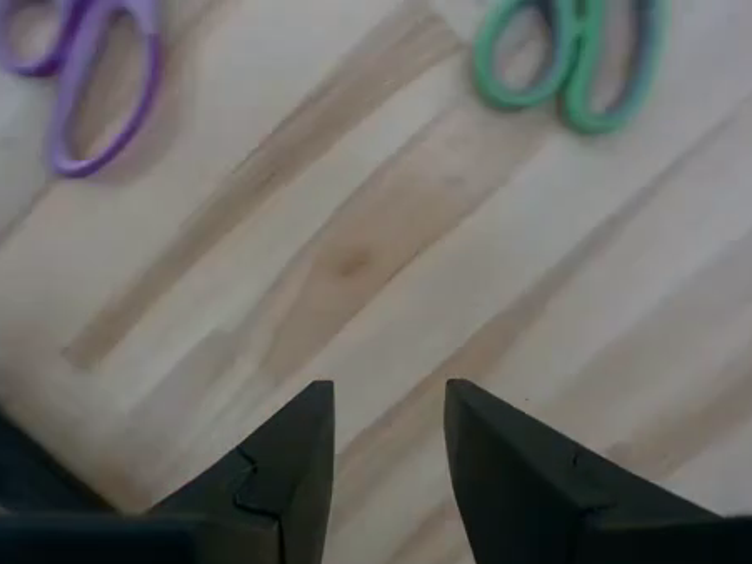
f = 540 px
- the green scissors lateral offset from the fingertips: 83 mm right
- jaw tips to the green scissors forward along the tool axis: 147 mm
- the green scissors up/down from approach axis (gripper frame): 72 mm up
